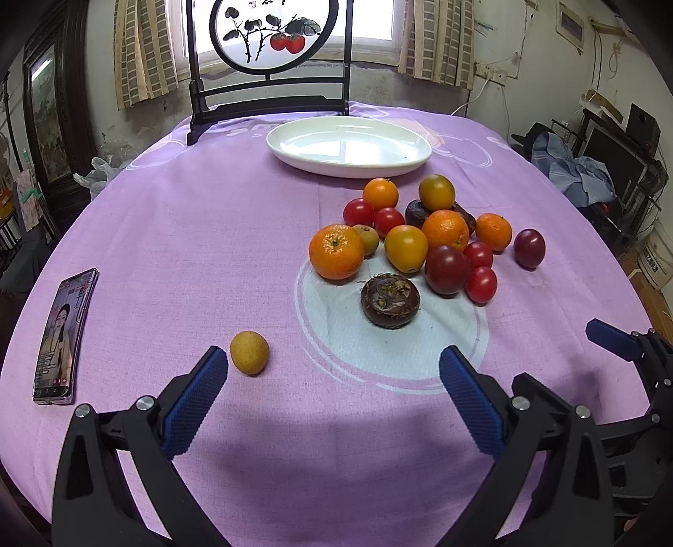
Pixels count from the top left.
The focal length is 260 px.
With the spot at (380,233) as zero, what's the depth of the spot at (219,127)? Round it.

27 cm

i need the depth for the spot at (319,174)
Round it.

32 cm

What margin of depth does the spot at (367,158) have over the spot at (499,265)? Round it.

13 cm

